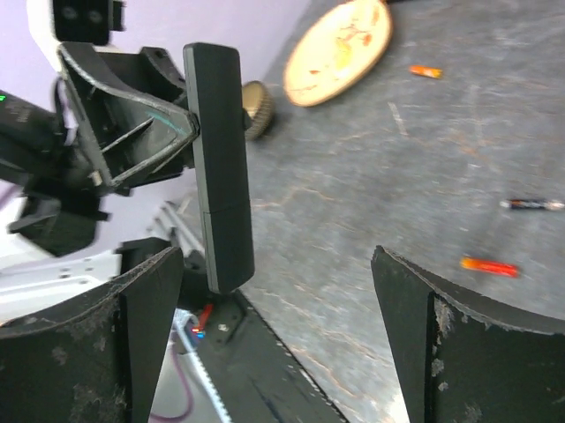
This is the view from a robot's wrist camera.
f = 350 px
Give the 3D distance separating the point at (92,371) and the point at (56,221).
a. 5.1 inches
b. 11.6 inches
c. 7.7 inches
b.
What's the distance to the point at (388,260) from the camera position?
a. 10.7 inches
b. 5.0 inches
b.
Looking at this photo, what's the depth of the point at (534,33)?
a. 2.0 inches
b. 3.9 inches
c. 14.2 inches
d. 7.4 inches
c.
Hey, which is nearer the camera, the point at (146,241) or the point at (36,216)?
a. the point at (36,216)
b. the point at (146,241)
a.
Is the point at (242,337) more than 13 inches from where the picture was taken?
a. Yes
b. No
a.
